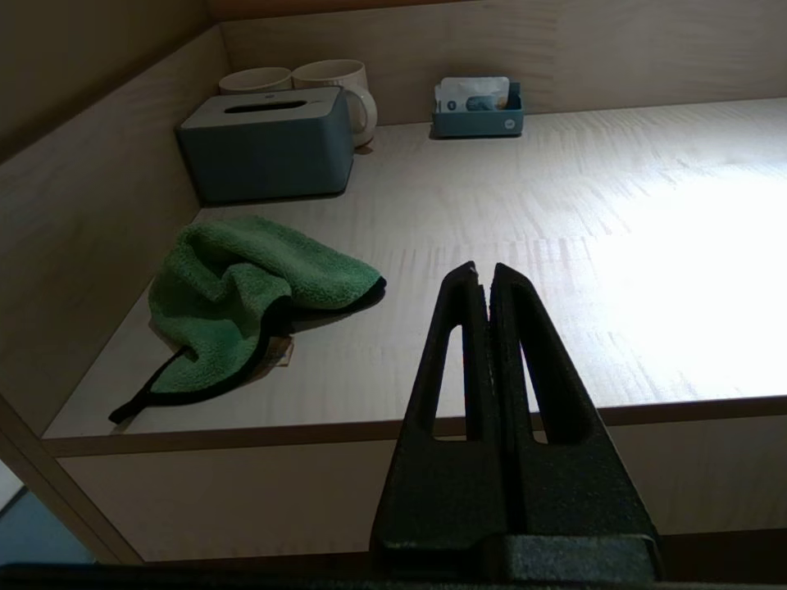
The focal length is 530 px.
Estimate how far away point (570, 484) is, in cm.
7.6
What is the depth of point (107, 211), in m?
0.426
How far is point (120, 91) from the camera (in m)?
0.449
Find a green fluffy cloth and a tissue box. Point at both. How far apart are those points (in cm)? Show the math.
Green fluffy cloth: at (247, 269), depth ≈ 38.6 cm
Tissue box: at (266, 140), depth ≈ 53.6 cm
Offset in the image plane ≈ 14.3 cm
Depth offset = 53.6 - 38.6 = 15.0 cm
Total distance = √(offset in the image plane² + depth offset²) = √(14.3² + 15.0²) = 20.7 cm
